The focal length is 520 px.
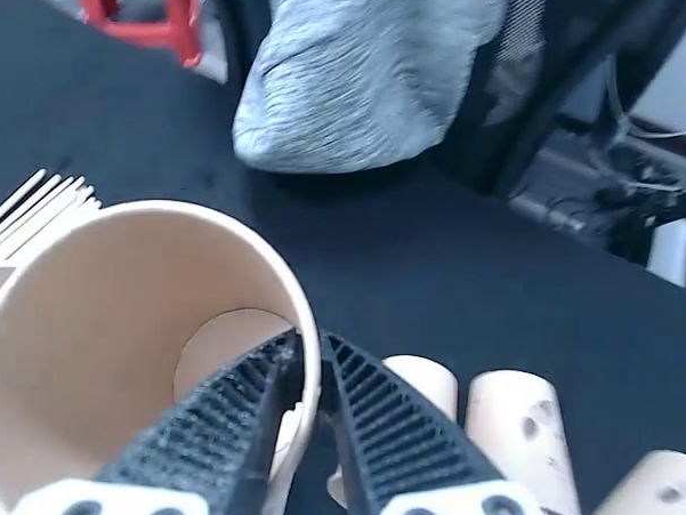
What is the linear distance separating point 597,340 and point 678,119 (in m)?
1.311

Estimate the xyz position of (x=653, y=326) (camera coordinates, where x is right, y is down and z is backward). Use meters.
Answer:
(0.254, 0.056, -0.429)

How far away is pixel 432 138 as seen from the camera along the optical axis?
526mm

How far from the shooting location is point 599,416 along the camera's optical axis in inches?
14.94

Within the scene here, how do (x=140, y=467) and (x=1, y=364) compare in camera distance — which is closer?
(x=140, y=467)

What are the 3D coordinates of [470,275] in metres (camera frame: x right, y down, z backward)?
(0.108, 0.015, -0.440)

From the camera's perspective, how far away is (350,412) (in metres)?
0.101

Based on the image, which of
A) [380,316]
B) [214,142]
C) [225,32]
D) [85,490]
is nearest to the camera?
[85,490]

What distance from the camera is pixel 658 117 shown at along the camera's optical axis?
1444 mm

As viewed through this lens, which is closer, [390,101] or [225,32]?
[390,101]

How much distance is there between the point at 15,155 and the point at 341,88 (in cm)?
30.3

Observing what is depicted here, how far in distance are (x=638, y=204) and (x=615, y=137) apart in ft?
0.828

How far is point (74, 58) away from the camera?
1.804 feet

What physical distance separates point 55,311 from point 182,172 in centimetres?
34.3

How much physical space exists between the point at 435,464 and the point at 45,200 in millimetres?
452

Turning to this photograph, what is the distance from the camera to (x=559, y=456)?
0.993 feet

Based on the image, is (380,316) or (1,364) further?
(380,316)

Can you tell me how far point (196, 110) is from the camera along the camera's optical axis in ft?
1.716

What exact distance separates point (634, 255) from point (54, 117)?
120.1 cm

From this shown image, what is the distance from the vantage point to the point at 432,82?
0.474 meters

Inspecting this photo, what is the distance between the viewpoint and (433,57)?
44.8 centimetres

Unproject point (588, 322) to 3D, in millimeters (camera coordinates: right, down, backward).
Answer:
(199, 53, -424)

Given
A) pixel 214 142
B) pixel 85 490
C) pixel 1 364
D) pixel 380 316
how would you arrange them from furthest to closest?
1. pixel 214 142
2. pixel 380 316
3. pixel 1 364
4. pixel 85 490
